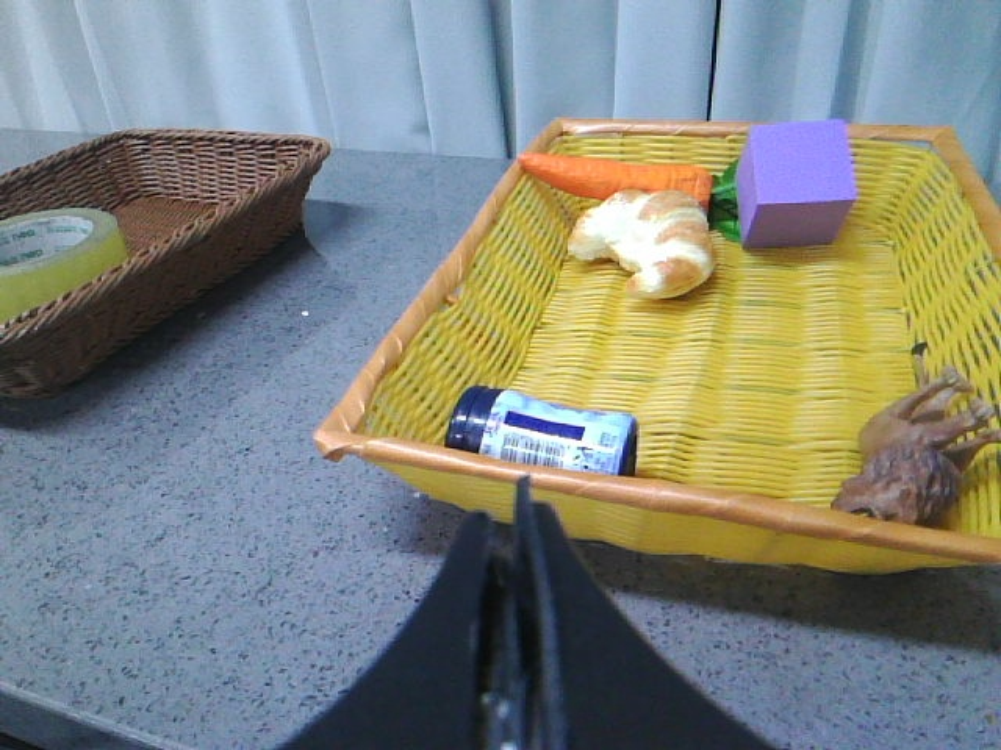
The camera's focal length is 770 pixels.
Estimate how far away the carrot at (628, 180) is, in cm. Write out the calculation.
Real span ≈ 12.9 cm
Edges: (527, 172), (710, 187)
Apparent span = √((710 - 527)² + (187 - 172)²) = 184 px
Distance = focal length · real span / apparent span = 770 · 12.9 / 184 = 54.0 cm
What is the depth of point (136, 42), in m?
0.865
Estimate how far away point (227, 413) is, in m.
0.439
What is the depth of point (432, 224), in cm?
65.4
